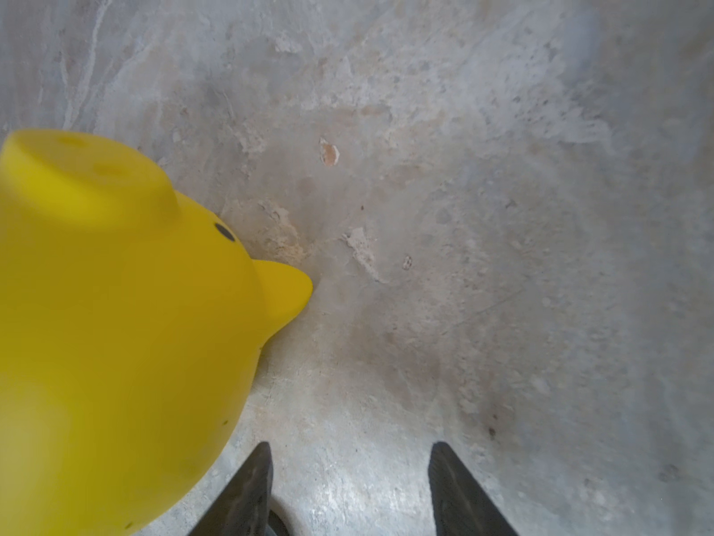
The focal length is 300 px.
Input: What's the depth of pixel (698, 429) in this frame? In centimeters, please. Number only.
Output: 8.5
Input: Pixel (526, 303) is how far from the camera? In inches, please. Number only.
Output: 4.0
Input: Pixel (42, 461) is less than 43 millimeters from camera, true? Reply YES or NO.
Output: NO
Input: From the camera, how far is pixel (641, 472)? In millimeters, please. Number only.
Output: 89
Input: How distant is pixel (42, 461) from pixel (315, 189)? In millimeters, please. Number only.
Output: 112
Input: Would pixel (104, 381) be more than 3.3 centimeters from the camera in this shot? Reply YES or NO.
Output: YES
